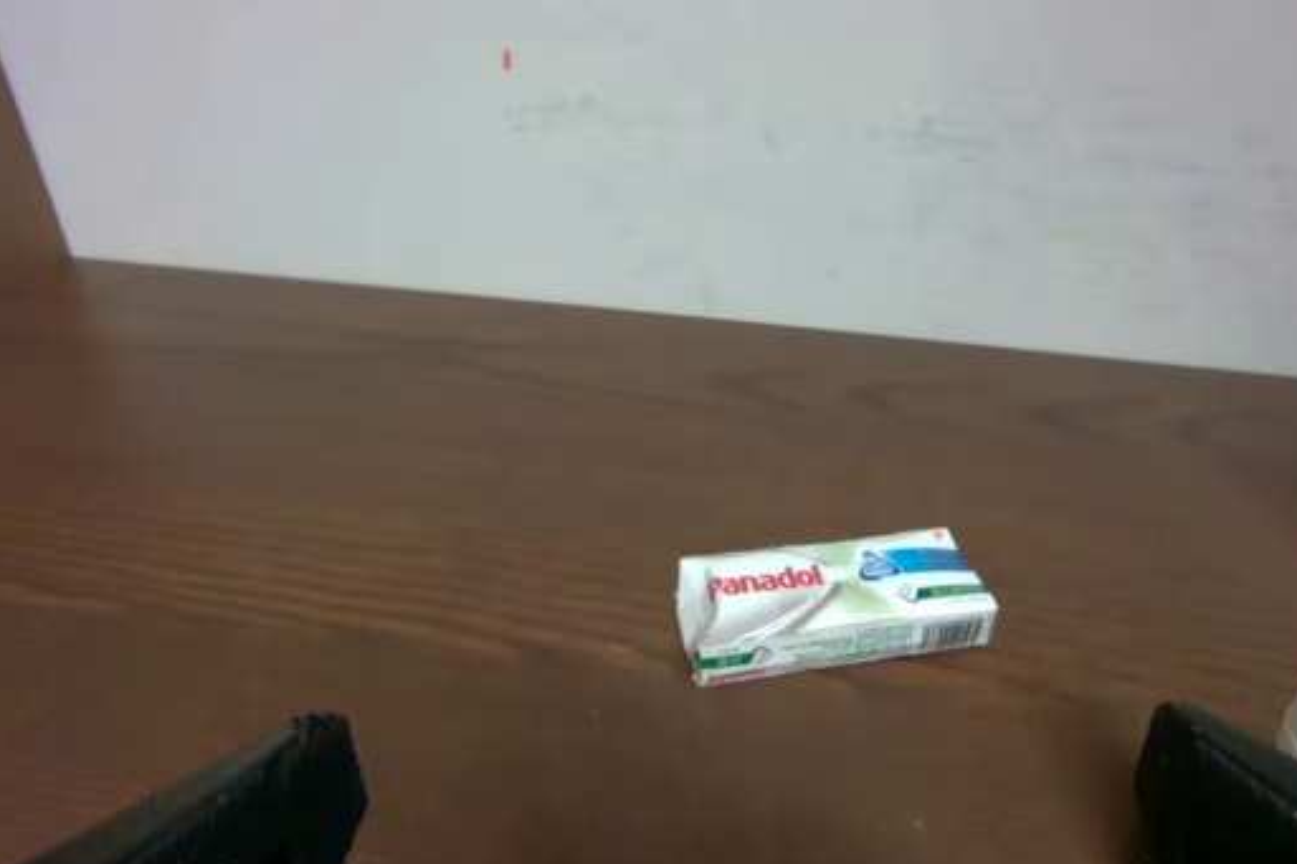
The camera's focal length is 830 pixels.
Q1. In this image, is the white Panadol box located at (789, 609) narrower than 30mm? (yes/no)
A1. no

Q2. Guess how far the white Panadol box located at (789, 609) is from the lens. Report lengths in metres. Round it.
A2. Approximately 0.32m.

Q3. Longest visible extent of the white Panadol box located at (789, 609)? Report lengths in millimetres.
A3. Roughly 123mm at its longest.

